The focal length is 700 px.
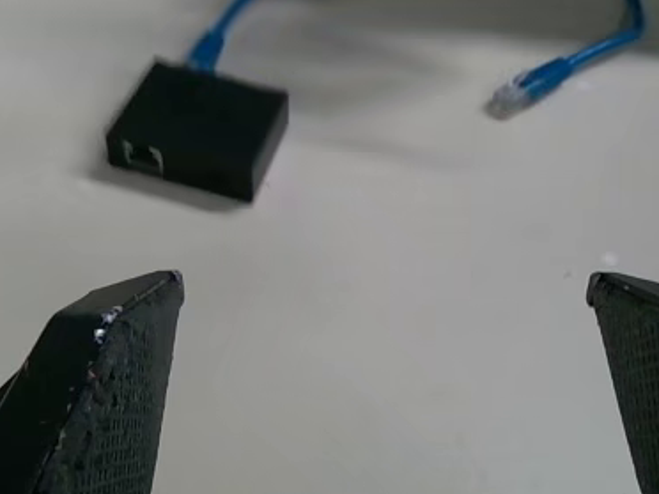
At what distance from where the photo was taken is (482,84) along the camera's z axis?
291 mm

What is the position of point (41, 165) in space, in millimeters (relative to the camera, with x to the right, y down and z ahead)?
(-103, -29, 248)

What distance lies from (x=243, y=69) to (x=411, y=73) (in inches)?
2.74

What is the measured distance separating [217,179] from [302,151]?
37mm

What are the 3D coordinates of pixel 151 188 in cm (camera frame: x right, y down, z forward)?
(-6.3, -2.1, 24.7)

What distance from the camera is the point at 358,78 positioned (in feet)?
0.938

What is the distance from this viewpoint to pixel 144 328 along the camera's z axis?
85mm

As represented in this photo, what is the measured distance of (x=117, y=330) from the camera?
0.076m

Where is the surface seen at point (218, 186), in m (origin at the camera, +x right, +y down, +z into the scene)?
(-0.039, -0.021, 0.244)

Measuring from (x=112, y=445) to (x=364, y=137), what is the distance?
8.21 inches

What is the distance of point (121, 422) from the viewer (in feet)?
0.245

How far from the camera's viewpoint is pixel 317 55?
292 millimetres

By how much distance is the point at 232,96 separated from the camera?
25.0 centimetres

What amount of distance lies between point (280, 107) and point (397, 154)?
1.87 inches

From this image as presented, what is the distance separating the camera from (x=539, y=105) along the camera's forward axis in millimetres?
286

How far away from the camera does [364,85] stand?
11.16 inches
